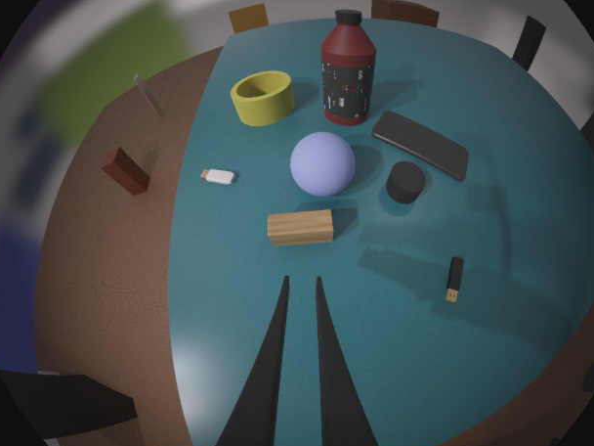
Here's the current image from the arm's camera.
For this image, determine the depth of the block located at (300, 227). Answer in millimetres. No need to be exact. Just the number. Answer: 188
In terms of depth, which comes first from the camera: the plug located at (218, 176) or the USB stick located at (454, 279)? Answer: USB stick
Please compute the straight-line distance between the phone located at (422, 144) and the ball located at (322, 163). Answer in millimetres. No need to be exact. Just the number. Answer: 169
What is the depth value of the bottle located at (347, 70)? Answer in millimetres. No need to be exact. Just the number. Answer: 195
